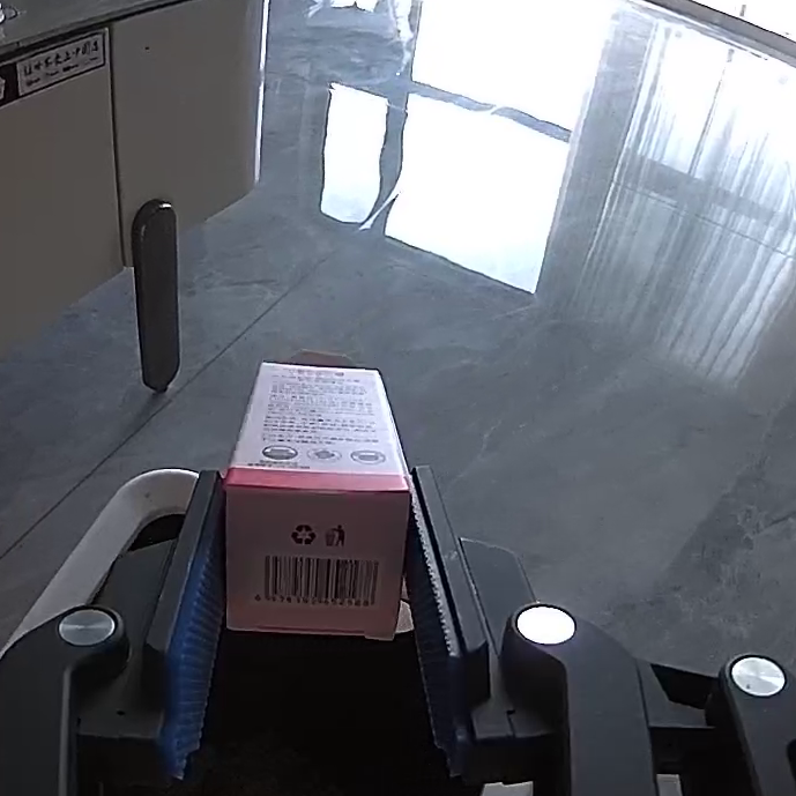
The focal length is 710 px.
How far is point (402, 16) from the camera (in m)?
2.105
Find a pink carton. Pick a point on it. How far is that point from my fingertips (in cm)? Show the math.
Where the fingertips would meet: at (321, 520), depth ≈ 12.9 cm
Pink carton: at (315, 520), depth ≈ 10.1 cm
Ahead = object depth - fingertip depth = 10.1 - 12.9 = -2.8 cm
Right of the fingertips ≈ -0.1 cm
Down from the fingertips ≈ -0.8 cm
Distance = √(ahead² + right² + down²) = √((-2.8)² + (-0.1)² + (-0.8)²) = 2.9 cm
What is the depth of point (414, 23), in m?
2.039
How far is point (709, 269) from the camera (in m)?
1.053
